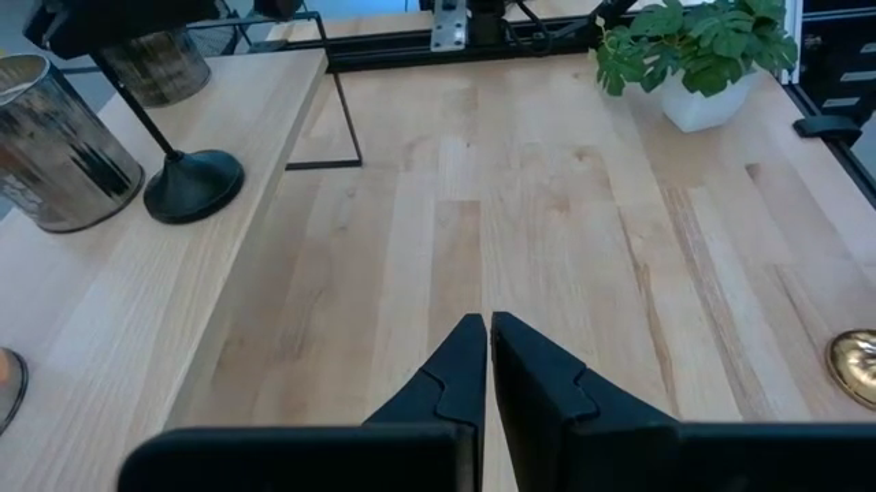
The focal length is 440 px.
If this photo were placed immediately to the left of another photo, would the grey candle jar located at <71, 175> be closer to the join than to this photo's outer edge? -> no
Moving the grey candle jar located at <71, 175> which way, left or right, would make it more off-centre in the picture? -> left
